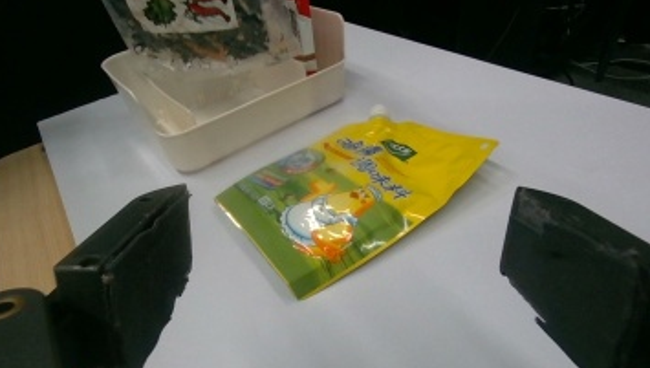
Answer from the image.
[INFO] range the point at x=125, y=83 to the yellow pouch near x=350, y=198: 28.8 cm
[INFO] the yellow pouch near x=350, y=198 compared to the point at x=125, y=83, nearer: the yellow pouch near x=350, y=198
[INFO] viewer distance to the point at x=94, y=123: 49.3 cm
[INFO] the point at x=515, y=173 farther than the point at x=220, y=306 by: 7.6 cm
